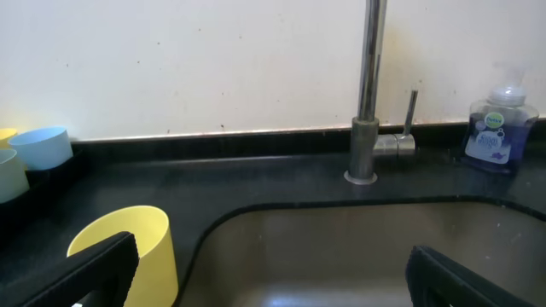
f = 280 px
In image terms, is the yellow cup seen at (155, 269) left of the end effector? Yes.
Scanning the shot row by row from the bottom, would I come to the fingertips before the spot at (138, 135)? Yes.
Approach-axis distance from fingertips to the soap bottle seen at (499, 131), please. Only counting the approach direction, the soap bottle seen at (499, 131) is forward of the fingertip plane by 0.265 metres.
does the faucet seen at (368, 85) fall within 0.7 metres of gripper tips Yes.
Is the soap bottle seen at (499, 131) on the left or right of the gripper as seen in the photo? Relative to my fingers, the soap bottle seen at (499, 131) is on my right.
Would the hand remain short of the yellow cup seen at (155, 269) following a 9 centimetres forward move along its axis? No.
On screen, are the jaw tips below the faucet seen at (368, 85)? Yes.
